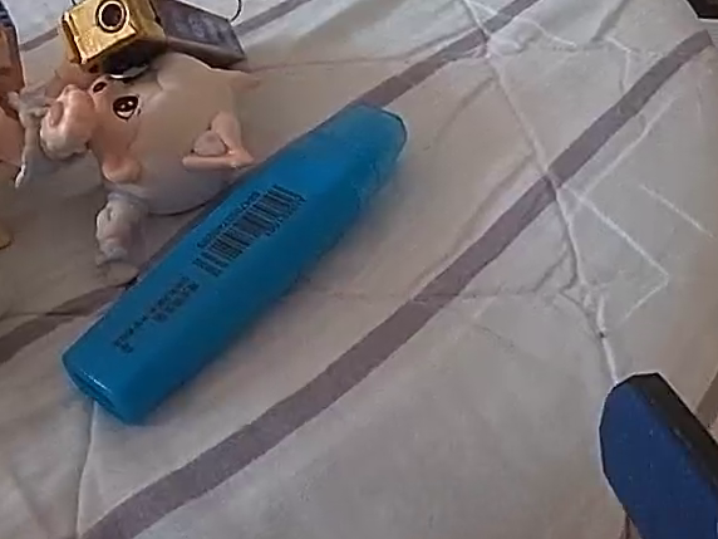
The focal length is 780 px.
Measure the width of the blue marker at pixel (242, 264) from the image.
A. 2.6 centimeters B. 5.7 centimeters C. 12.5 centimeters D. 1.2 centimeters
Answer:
A
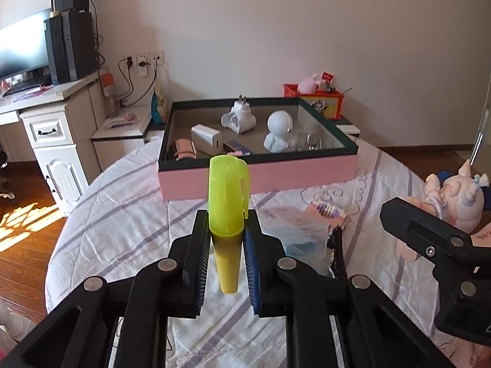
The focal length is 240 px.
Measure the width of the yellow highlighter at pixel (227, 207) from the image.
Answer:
1.6 centimeters
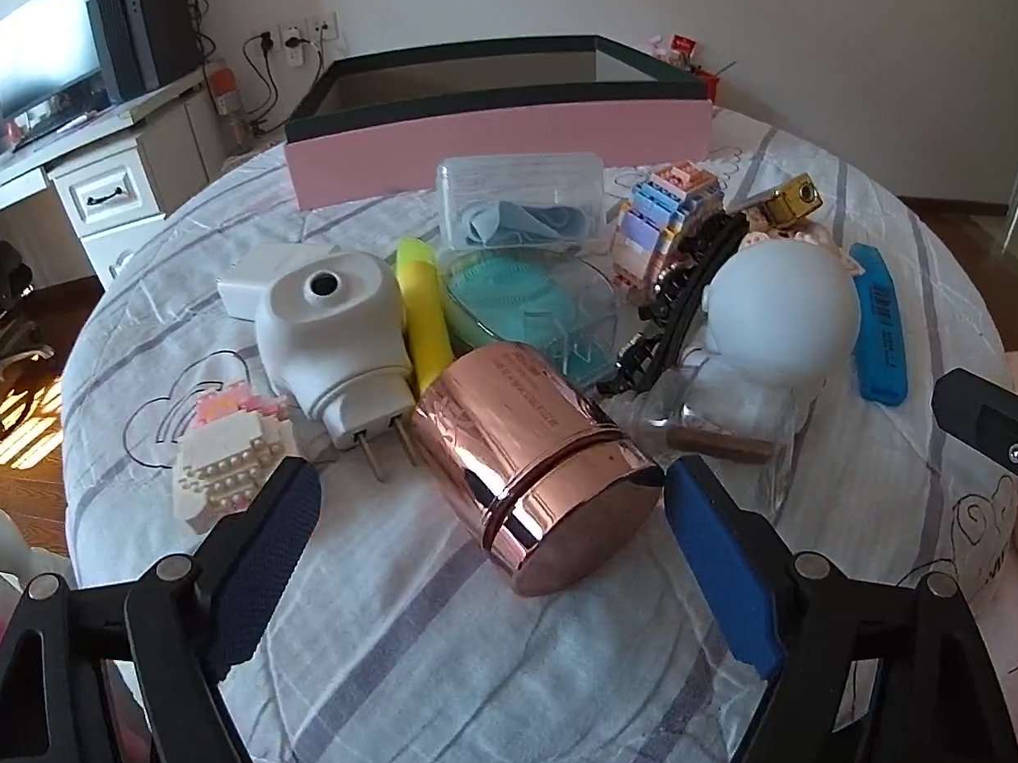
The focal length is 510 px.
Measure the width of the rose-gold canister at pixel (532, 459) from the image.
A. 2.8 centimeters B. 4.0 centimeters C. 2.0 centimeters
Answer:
B
